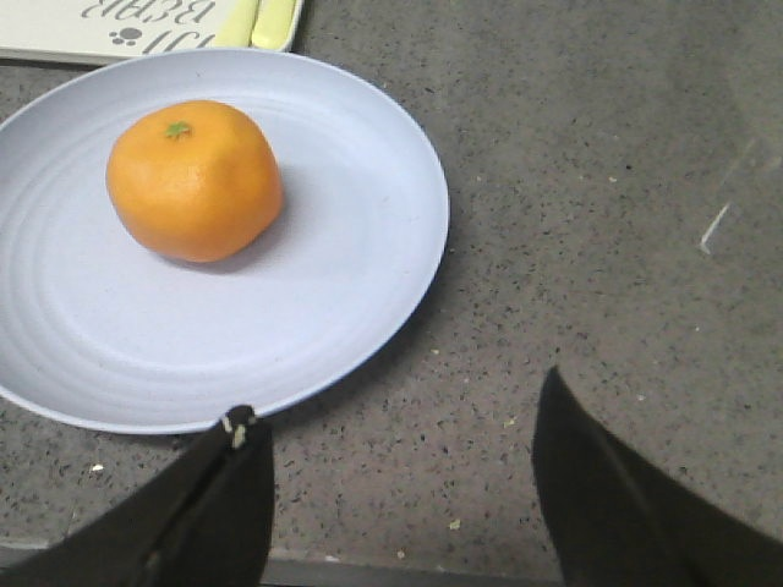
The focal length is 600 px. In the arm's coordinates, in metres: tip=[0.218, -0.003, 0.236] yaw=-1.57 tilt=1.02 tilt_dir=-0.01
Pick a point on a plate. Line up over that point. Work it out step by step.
Plate: at (124, 339)
Where the gripper would land: (396, 585)
Offset right in the picture ~ -0.118 m
Offset up in the picture ~ 0.098 m
Picture right, in the arm's axes = (cos(yaw), sin(yaw)) = (cos(-1.57), sin(-1.57)) = (0.001, -1.000)
Picture up, in the arm's axes = (-sin(yaw), cos(yaw)) = (1.000, 0.001)
Move = offset right * picture right + offset up * picture up = -0.118 * (0.001, -1.000) + 0.098 * (1.000, 0.001) = (0.098, 0.118) m
New position = tip + move = (0.218, -0.003) + (0.098, 0.118) = (0.316, 0.115) m
Distance to move = sqrt(0.098**2 + 0.118**2) = 0.153 m
Lined up already (within 0.02 m)? 0.153 >= 0.02, so no
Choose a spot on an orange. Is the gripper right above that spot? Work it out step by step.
Orange: at (193, 184)
Where the gripper would land: (396, 585)
Offset right in the picture ~ -0.081 m
Offset up in the picture ~ 0.137 m
Picture right, in the arm's axes = (cos(yaw), sin(yaw)) = (cos(-1.57), sin(-1.57)) = (0.001, -1.000)
Picture up, in the arm's axes = (-sin(yaw), cos(yaw)) = (1.000, 0.001)
Move = offset right * picture right + offset up * picture up = -0.081 * (0.001, -1.000) + 0.137 * (1.000, 0.001) = (0.137, 0.081) m
New position = tip + move = (0.218, -0.003) + (0.137, 0.081) = (0.355, 0.078) m
Distance to move = sqrt(0.137**2 + 0.081**2) = 0.159 m
Lined up (within 0.02 m)? 0.159 >= 0.02, so no
